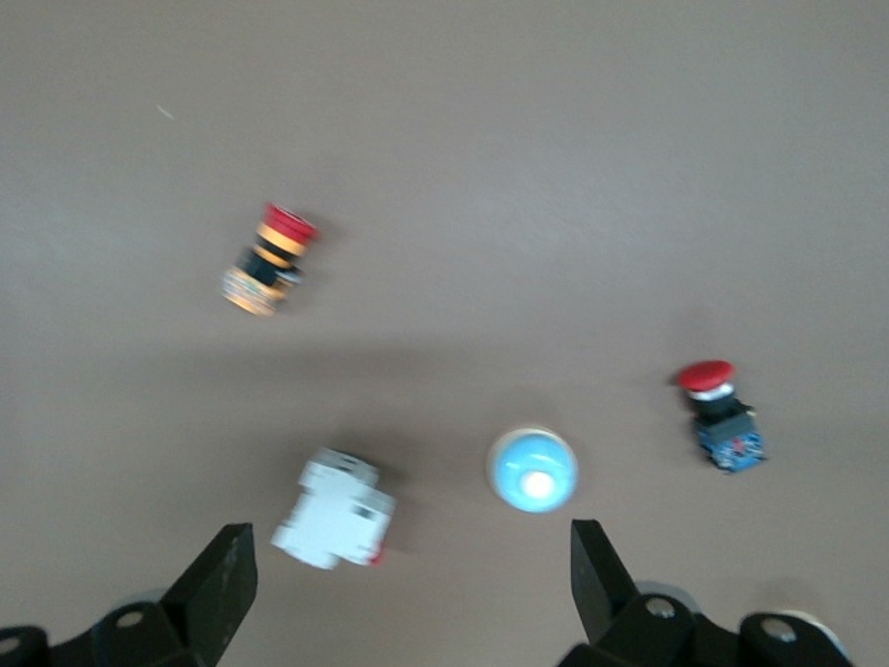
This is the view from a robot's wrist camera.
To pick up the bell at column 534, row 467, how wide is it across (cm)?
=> 6.6cm
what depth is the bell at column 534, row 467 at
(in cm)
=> 38.4cm
